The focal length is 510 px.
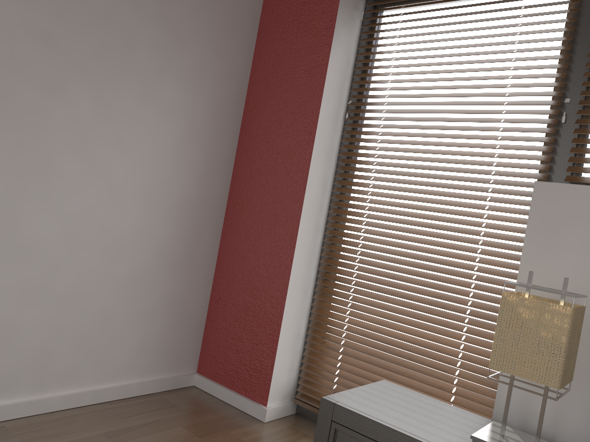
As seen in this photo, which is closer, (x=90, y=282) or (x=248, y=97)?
(x=90, y=282)

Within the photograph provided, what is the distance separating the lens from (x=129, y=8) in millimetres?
2099

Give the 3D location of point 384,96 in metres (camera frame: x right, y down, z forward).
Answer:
(0.41, -0.58, 2.36)

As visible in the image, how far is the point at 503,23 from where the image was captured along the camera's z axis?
6.96ft

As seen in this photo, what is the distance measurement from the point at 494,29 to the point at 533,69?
30 cm

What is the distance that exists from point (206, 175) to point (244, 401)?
111cm

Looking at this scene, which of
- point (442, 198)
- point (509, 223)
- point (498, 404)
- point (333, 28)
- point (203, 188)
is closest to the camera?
point (498, 404)

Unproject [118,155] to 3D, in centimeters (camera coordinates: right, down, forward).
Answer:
(-74, -28, 215)

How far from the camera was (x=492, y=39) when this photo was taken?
84.3 inches

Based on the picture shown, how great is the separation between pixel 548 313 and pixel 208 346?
177 centimetres

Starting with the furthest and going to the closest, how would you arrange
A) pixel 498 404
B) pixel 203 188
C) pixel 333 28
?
pixel 203 188, pixel 333 28, pixel 498 404

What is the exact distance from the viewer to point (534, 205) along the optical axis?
165cm

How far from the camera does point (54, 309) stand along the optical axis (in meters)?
2.03

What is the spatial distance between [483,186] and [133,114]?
4.87 feet

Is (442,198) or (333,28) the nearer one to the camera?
(442,198)

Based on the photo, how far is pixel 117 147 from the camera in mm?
2146

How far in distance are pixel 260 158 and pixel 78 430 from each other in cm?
143

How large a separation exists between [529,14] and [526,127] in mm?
452

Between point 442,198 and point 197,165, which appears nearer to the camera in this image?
point 442,198

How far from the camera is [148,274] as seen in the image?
2.35 m

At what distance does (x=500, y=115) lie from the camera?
2087 millimetres

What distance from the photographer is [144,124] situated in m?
2.23

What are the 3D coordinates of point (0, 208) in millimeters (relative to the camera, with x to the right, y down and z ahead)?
(-1051, -44, 1826)
